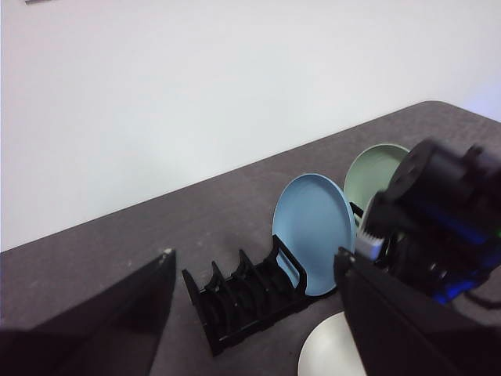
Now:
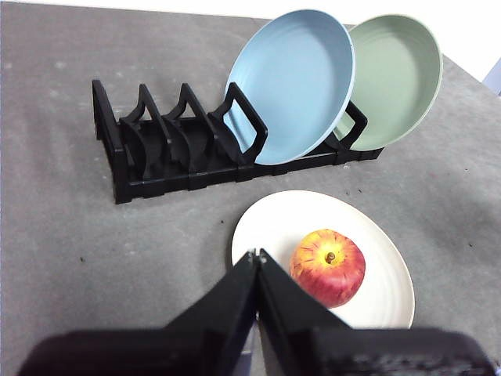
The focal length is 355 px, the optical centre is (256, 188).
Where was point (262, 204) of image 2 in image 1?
[318, 330]
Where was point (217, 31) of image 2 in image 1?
[262, 175]
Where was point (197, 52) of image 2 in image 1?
[250, 201]
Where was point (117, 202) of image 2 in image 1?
[213, 355]
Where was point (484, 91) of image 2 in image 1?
out of view
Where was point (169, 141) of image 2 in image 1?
[236, 304]
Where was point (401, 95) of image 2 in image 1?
hidden
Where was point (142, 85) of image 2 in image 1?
[212, 262]
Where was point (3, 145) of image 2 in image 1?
hidden
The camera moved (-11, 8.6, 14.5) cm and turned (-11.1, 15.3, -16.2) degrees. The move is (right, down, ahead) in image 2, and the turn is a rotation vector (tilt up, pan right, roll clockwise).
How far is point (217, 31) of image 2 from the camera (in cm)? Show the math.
In image 1: (262, 175)
Lens distortion: small
With the camera's turn undone = (262, 175) rotated by (11.1, -15.3, 16.2) degrees = (179, 92)
Shift in y = 92 - 31 = 61 px
Pixels from centre = 92 - 188 = -96 px
Depth = (focal length * move down - pixels from centre * move ahead) / shift = (355 * 8.6 - (-96) * 14.5) / 61 = (3053 - (-1392)) / 61 = 4445 / 61 = 72.9 cm
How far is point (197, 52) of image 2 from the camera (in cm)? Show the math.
In image 1: (250, 201)
Lens distortion: small
With the camera's turn undone = (250, 201) rotated by (11.1, -15.3, 16.2) degrees = (159, 115)
Shift in y = 115 - 52 = 63 px
Pixels from centre = 115 - 188 = -73 px
Depth = (focal length * move down - pixels from centre * move ahead) / shift = (355 * 8.6 - (-73) * 14.5) / 63 = (3053 - (-1058.5)) / 63 = 4111.5 / 63 = 65.3 cm
